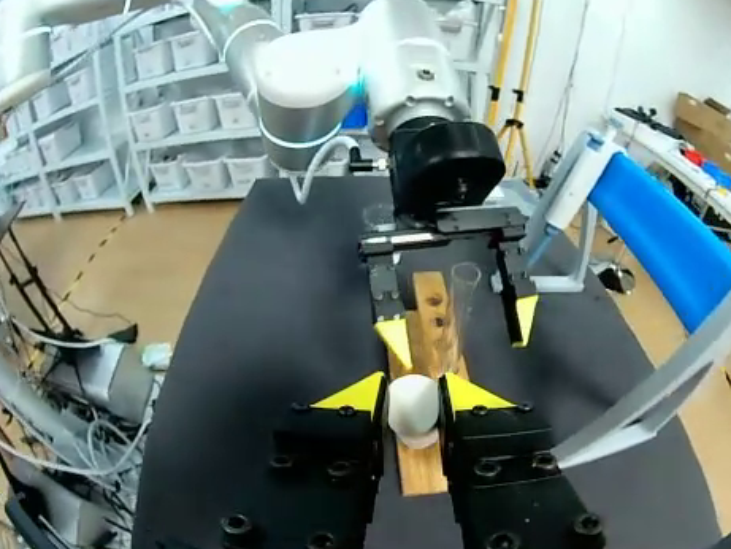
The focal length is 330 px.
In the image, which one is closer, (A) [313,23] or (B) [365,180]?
(B) [365,180]

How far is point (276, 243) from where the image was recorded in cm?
59.1

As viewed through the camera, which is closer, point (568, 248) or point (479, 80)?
point (568, 248)

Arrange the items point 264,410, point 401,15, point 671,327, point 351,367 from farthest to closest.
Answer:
point 671,327 > point 351,367 > point 264,410 > point 401,15

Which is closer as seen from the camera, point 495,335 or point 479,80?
point 495,335

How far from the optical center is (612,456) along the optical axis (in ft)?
0.888

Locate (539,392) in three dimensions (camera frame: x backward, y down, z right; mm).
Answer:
(-355, 151, 209)

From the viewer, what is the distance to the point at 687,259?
17.3 centimetres

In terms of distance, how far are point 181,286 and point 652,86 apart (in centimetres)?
386.3

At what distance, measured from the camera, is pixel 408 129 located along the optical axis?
0.808 feet

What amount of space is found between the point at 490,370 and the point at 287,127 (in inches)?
14.53

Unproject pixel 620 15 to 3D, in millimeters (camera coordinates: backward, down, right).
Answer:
(-1418, -2041, 1906)

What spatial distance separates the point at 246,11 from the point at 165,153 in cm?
227.6

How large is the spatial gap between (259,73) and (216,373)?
1.149ft

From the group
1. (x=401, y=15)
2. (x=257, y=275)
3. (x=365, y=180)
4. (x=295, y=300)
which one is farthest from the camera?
(x=365, y=180)

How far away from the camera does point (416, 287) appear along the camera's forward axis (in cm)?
38.1

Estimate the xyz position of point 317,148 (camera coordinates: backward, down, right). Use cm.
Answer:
(-36.2, -14.2, -5.8)

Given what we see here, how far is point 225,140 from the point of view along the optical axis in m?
2.075

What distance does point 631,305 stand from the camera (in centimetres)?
143.7

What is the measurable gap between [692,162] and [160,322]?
3.061 metres

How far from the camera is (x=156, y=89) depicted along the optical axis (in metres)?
1.962

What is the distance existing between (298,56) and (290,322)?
1.094ft

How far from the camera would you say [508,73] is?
1.894 meters
